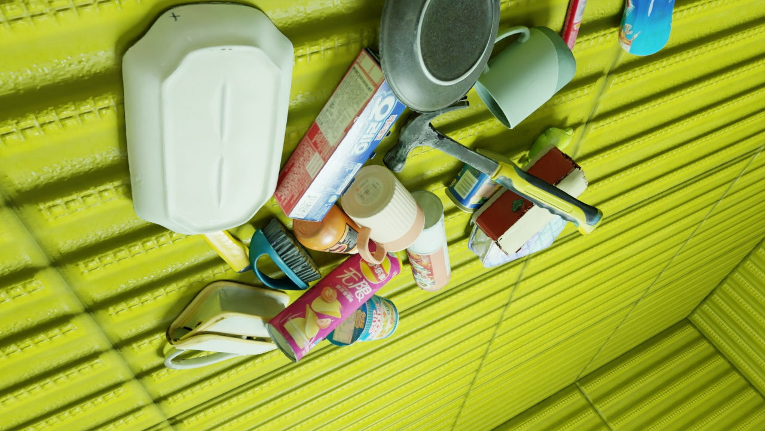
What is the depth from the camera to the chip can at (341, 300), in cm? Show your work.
Edges: (279, 348), (390, 253)
Real size across the view ≈ 21.3 cm
Size in pixels = sqrt((390 - 279)^2 + (348 - 253)^2) = 146 px
Focal length ≈ 550 px
Depth = focal length * real size / size in pixels = 550 * 21.3 / 146 = 80.2 cm
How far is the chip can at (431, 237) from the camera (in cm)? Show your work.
Edges: (420, 190), (432, 291)
Real size across the view ≈ 16.3 cm
Size in pixels = sqrt((432 - 420)^2 + (291 - 190)^2) = 102 px
Depth = focal length * real size / size in pixels = 550 * 16.3 / 102 = 87.9 cm
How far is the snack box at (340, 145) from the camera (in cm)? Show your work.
Edges: (381, 70), (286, 215)
Real size across the view ≈ 19.7 cm
Size in pixels = sqrt((381 - 286)^2 + (215 - 70)^2) = 173 px
Depth = focal length * real size / size in pixels = 550 * 19.7 / 173 = 62.6 cm
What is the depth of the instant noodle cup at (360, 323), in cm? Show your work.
Edges: (337, 345), (389, 299)
Real size across the view ≈ 11.4 cm
Size in pixels = sqrt((389 - 337)^2 + (345 - 299)^2) = 69 px
Depth = focal length * real size / size in pixels = 550 * 11.4 / 69 = 90.9 cm
